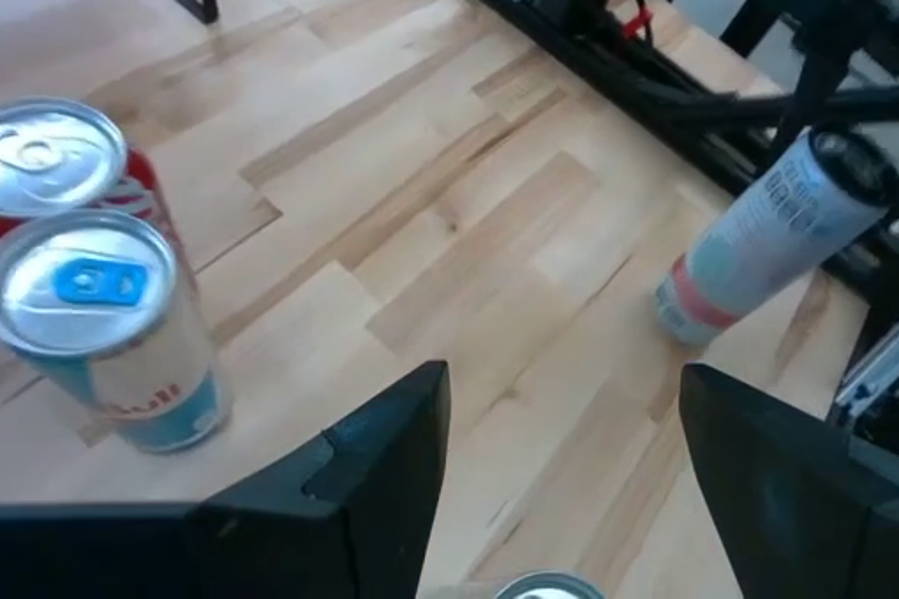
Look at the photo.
After a vertical flip (top swapped with bottom), which half of the image would the red can @ (44, 161) be in, right or left?
Left.
If the red can @ (44, 161) were nudged slightly to the right in the image, would the gap between it and the tall white can @ (820, 196) in the photo shrink?
Yes.
If the tall white can @ (820, 196) had been mistakenly moved to exactly where the silver can @ (83, 302) is, which way would it need to go back in the image, right or left?
Right.
Looking from the bottom of the picture upward, is the red can @ (44, 161) seen later than the silver can @ (83, 302)?
Yes.
If someone viewed this photo upside down, would the red can @ (44, 161) look higher than the silver can @ (83, 302) to them?
No.
Suppose a leash fixed at the camera lets a toy go as far as the silver can @ (83, 302) at most. Could the toy get to the tall white can @ (820, 196)?
No.
